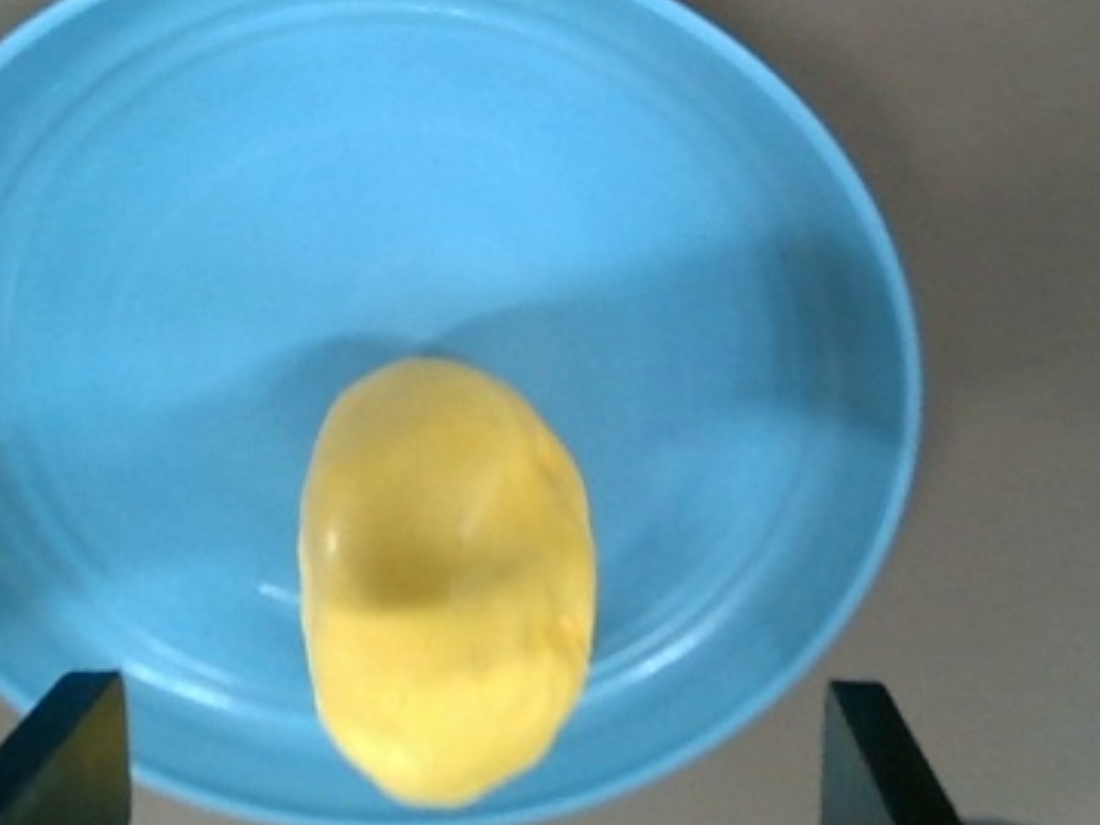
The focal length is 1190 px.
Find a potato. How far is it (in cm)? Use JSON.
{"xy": [450, 575], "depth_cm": 19.7}
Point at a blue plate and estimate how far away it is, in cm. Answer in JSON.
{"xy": [190, 270], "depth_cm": 22.5}
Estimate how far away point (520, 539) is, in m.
0.20
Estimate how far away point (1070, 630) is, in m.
0.28
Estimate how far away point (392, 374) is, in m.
0.21
